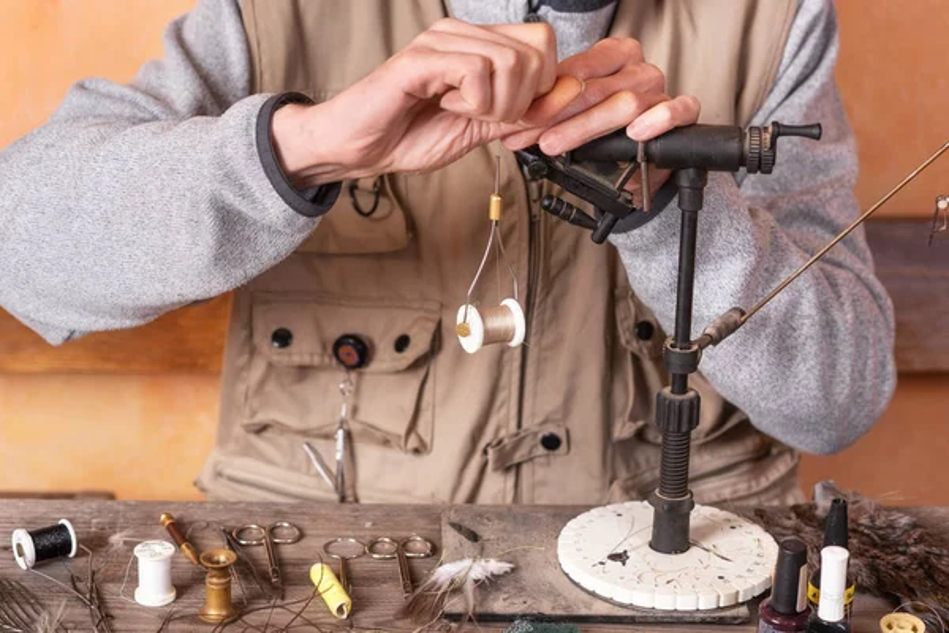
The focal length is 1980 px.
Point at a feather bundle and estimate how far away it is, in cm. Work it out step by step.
Location: (451, 586)
Edge pixels: (397, 616), (502, 560)
Size in pixels = √((502 - 397)² + (616 - 560)²) = 119 px
Physical size ≈ 6.1 cm
Distance = focal length × physical size / size in pixels = 1980 × 6.1 / 119 = 101.5 cm
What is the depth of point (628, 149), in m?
1.023
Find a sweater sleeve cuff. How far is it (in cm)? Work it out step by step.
Location: (276, 173)
Edge pixels: (264, 103), (313, 216)
Size in pixels = √((313 - 264)² + (216 - 103)²) = 123 px
Physical size ≈ 6.8 cm
Distance = focal length × physical size / size in pixels = 1980 × 6.8 / 123 = 109.5 cm
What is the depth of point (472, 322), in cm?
105.5
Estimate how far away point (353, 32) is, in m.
1.272
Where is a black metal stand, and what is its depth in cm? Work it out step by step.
Location: (677, 391)
Edge pixels: (668, 553), (693, 170)
Size in pixels = √((693 - 668)² + (553 - 170)²) = 384 px
Physical size ≈ 19.7 cm
Distance = focal length × physical size / size in pixels = 1980 × 19.7 / 384 = 101.6 cm
